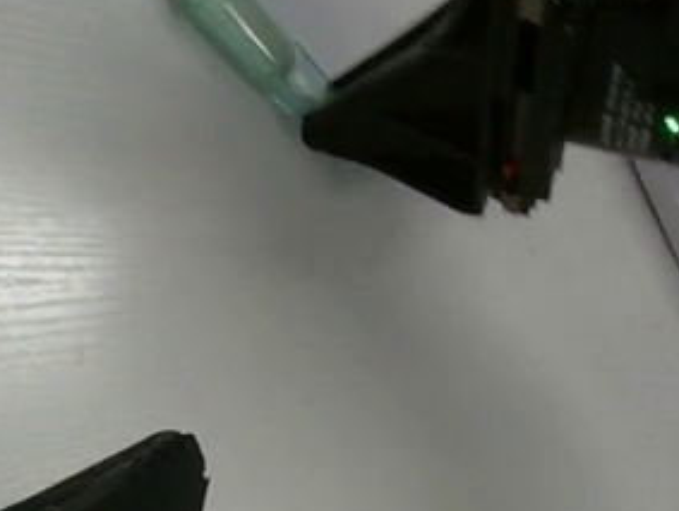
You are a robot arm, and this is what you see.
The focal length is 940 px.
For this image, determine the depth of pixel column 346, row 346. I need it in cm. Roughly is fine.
36
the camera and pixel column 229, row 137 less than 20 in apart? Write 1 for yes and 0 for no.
1
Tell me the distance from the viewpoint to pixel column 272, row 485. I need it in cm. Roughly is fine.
32
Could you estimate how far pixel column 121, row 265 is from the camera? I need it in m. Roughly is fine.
0.32
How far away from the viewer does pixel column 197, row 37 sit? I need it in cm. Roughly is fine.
37
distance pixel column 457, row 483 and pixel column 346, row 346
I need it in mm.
74
